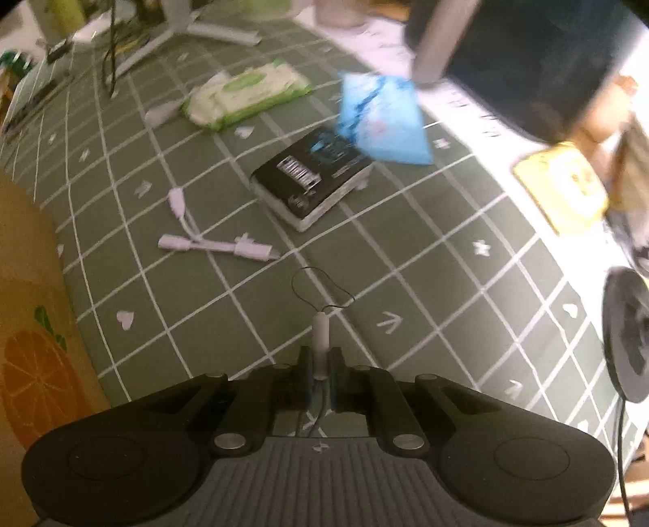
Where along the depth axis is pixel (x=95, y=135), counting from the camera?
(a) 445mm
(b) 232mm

b

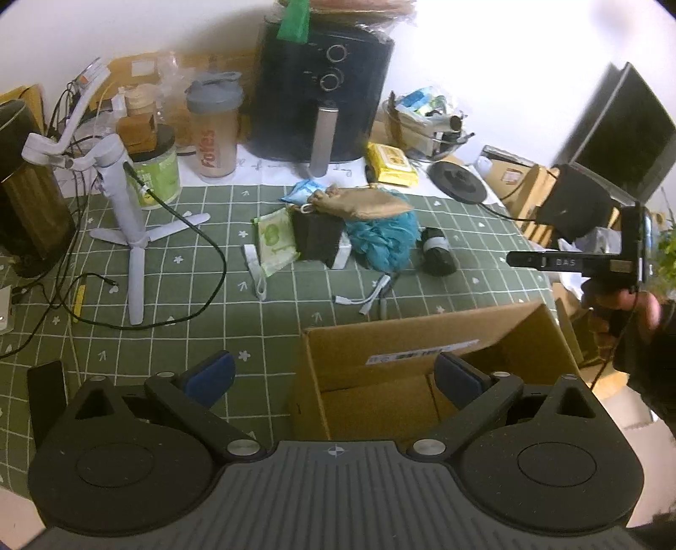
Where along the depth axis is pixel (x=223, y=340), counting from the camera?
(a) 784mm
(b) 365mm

b

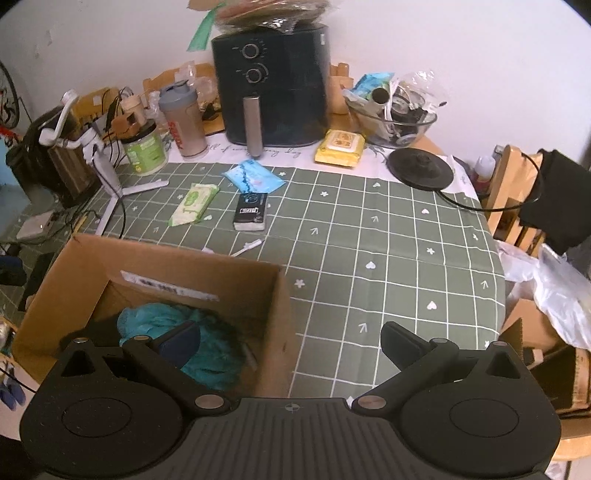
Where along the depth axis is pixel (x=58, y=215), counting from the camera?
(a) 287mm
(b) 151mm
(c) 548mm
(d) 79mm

c

